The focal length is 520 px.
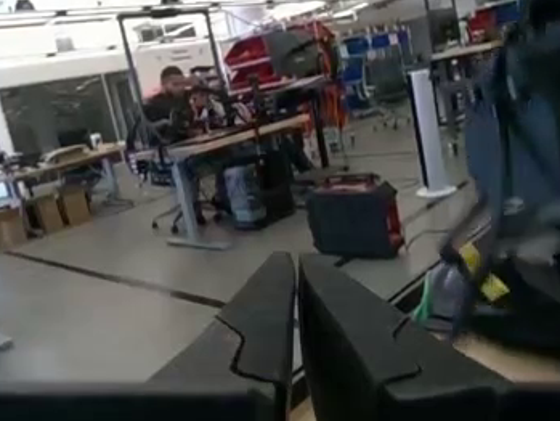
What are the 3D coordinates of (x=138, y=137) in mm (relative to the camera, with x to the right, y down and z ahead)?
(-964, -498, 3473)

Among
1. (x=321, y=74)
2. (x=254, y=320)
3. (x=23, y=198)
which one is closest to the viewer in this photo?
(x=254, y=320)

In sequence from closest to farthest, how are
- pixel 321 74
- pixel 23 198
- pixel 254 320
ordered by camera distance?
pixel 254 320 < pixel 321 74 < pixel 23 198

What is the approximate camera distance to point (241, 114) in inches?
140.32

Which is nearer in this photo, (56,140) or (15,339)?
(15,339)

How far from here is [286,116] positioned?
3.675 m

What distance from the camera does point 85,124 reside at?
4950 mm

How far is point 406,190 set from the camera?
3493 mm

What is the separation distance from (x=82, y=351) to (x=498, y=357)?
2.332 meters

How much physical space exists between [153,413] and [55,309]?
3347mm

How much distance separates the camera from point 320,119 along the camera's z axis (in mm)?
3827

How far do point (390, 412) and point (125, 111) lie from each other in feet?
17.852

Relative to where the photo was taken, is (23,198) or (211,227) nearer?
(211,227)

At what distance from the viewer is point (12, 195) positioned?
4.671 meters

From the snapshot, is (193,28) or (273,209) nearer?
(273,209)

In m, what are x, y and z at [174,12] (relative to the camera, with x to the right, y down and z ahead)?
(-1.035, -1.931, 4.927)

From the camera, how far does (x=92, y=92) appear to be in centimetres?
497.7

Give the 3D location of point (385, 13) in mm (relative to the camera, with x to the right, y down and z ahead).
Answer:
(994, -1859, 4884)

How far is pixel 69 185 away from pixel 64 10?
5.437 feet

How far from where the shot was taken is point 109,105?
16.631ft

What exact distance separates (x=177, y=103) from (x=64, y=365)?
5.895 feet

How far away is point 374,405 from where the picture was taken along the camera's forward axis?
0.207 feet

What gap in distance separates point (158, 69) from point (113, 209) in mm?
1452
